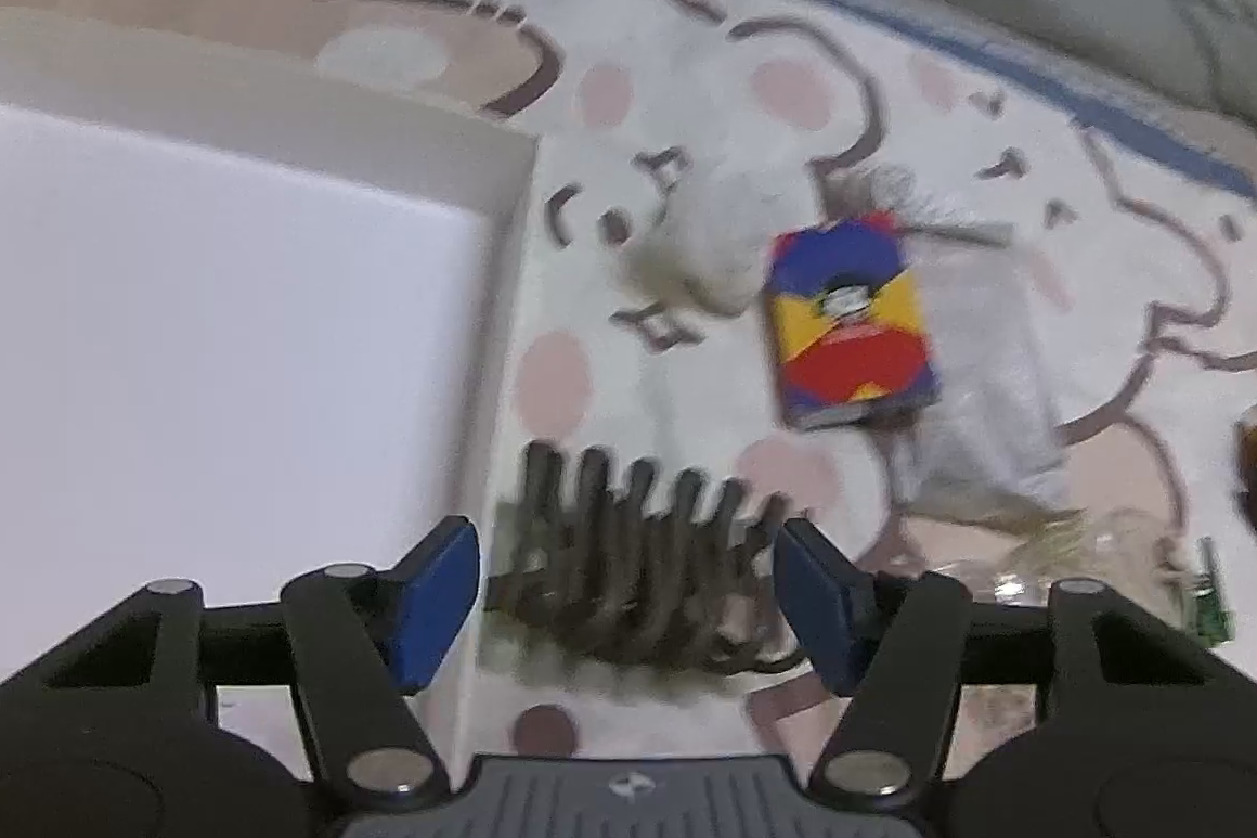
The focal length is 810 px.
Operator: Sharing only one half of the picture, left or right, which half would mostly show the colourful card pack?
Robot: right
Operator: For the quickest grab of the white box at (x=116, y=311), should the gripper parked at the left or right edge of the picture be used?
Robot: left
